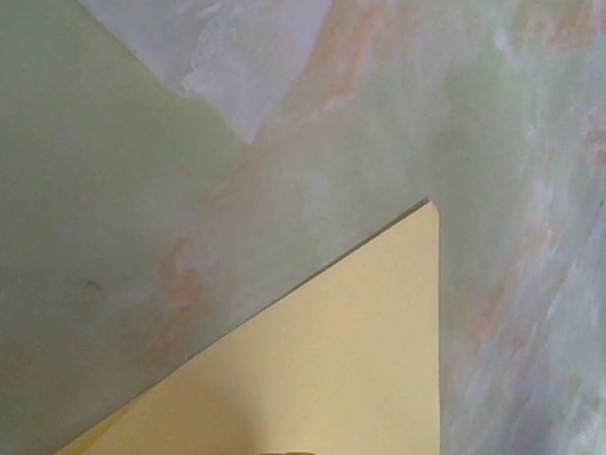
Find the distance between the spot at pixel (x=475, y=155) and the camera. That's 14.4 centimetres.
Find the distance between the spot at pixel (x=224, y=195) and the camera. That's 8.0 centimetres.
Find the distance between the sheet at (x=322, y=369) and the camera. That's 10.4 centimetres.
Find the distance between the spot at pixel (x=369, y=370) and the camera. That's 11.8 centimetres.
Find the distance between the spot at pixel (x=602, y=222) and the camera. That's 25.9 centimetres.
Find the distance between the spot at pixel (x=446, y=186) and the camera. That's 13.4 centimetres.
